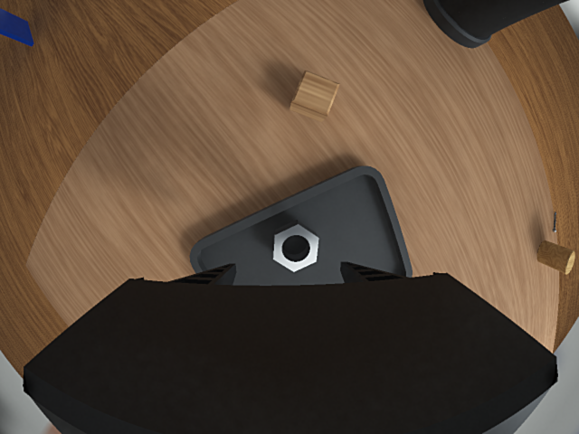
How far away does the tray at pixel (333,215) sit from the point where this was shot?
roughly 19.1 cm
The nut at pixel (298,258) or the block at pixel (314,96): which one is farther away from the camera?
the nut
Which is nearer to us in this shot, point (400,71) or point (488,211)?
point (400,71)
